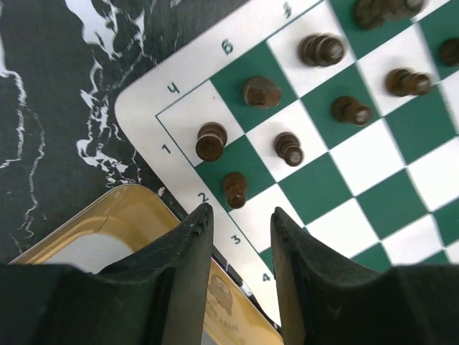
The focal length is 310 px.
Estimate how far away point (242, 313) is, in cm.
20.3
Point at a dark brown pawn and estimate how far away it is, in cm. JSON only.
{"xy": [287, 149], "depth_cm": 16.2}
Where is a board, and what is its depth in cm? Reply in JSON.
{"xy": [421, 188], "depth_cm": 19.9}
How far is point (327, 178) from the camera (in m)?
0.194
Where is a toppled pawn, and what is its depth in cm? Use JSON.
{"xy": [234, 181], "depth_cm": 18.2}
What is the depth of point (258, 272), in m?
0.215
